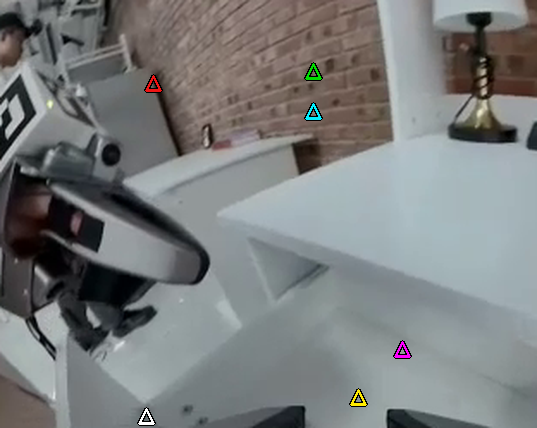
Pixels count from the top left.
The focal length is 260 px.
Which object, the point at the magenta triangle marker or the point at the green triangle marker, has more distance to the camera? It's the point at the green triangle marker.
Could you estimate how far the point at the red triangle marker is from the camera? That's 2384 millimeters.
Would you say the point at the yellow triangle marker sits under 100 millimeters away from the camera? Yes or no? No.
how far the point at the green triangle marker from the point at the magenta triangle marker Around 958 millimeters.
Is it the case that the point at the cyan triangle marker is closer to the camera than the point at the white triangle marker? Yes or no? No.
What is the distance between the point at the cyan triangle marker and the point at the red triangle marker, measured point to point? Around 2002 millimeters.
